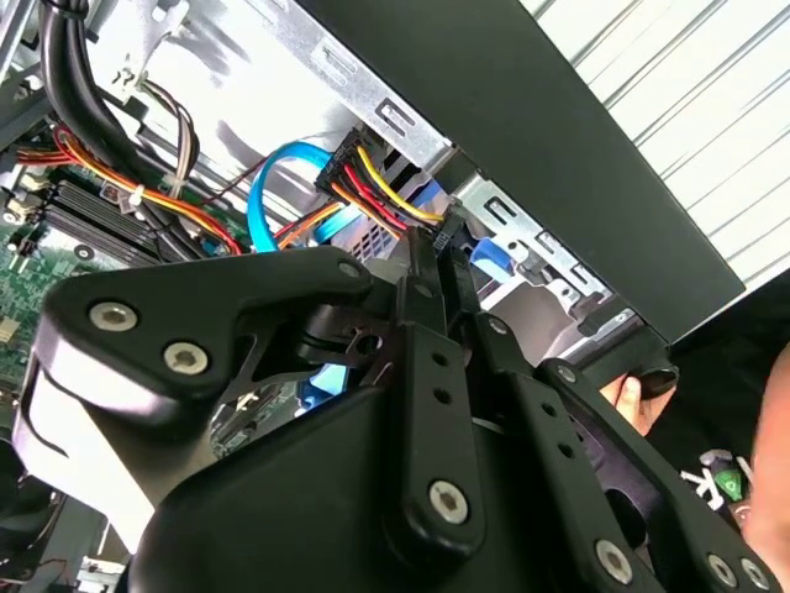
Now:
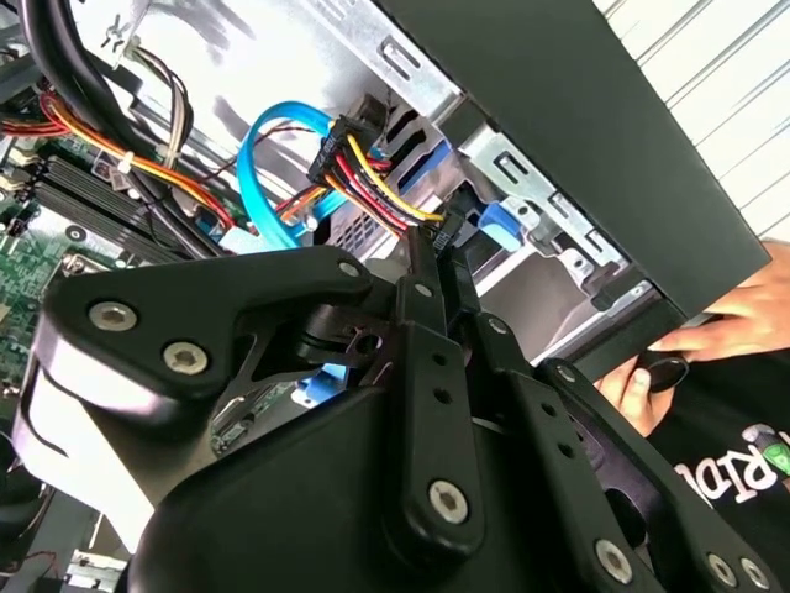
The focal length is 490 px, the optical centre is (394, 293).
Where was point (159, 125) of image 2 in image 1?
[165, 149]
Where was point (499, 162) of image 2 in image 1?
[489, 206]
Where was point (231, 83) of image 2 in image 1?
[233, 108]
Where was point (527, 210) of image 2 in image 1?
[516, 245]
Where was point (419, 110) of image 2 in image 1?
[414, 162]
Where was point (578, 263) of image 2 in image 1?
[565, 292]
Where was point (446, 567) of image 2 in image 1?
on the gripper
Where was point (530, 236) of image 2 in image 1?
[520, 267]
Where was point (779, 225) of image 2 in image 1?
[765, 238]
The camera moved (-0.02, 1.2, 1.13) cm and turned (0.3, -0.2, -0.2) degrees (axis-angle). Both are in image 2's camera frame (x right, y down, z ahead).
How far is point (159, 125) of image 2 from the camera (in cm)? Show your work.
Match in image 1: (165, 149)
Lens distortion: small
Without the rotation = (165, 149) rotated by (-0.3, 0.2, 0.2) degrees = (168, 151)
Disparity in y = 151 - 125 = 26 px
Pixels from centre = 151 - 293 = -142 px
Depth = (focal length * move down - pixels from centre * move ahead) / disparity = (490 * 1.2 - (-142) * 1.13) / 26 = (588 - (-160.46)) / 26 = 748.46 / 26 = 28.8 cm
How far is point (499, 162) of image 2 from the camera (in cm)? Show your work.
Match in image 1: (489, 206)
Lens distortion: small
Without the rotation = (489, 206) rotated by (-0.3, 0.2, 0.2) degrees = (491, 209)
Disparity in y = 209 - 162 = 47 px
Pixels from centre = 209 - 293 = -84 px
Depth = (focal length * move down - pixels from centre * move ahead) / disparity = (490 * 1.2 - (-84) * 1.13) / 47 = (588 - (-94.92)) / 47 = 682.92 / 47 = 14.5 cm
